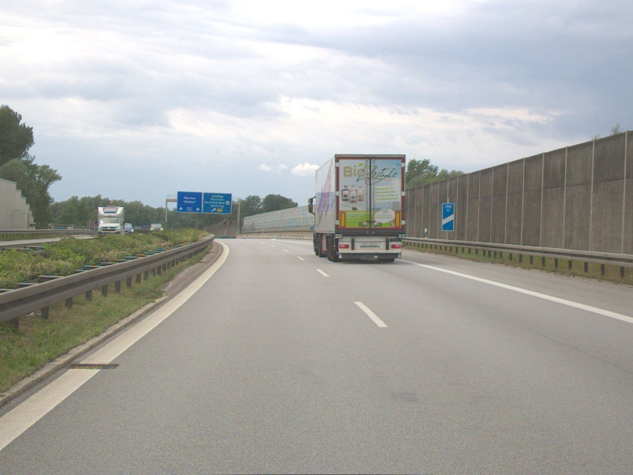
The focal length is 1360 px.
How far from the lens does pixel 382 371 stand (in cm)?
1381

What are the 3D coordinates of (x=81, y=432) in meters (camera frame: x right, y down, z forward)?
(-1.71, 1.41, 9.90)

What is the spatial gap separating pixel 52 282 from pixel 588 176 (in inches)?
1266

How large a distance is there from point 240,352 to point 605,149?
3096cm

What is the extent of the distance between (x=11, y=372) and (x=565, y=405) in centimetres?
489

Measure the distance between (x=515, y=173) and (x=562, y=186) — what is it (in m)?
10.7

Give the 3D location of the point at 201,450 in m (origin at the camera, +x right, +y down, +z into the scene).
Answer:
(-0.76, 1.41, 9.01)

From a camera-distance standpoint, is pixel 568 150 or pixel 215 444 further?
pixel 568 150

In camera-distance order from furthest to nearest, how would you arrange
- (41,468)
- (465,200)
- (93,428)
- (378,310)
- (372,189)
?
(465,200) > (372,189) > (378,310) > (93,428) > (41,468)

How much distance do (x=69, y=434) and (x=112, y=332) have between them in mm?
7452

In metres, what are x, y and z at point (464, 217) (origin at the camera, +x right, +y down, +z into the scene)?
(8.03, -1.06, 73.56)

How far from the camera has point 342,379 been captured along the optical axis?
13204 mm

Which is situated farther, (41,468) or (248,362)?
(248,362)

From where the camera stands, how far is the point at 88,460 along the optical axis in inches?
342

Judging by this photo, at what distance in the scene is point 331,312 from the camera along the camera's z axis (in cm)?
2291

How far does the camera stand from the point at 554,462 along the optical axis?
882 cm

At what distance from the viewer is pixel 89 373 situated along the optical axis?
532 inches

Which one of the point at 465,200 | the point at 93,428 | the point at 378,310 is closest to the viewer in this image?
the point at 93,428

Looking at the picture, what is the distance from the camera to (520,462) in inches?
340

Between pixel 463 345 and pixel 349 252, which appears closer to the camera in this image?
pixel 463 345

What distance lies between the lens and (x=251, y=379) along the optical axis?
43.1 ft

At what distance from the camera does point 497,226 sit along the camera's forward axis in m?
66.2

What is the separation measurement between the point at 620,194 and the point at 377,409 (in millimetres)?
32969
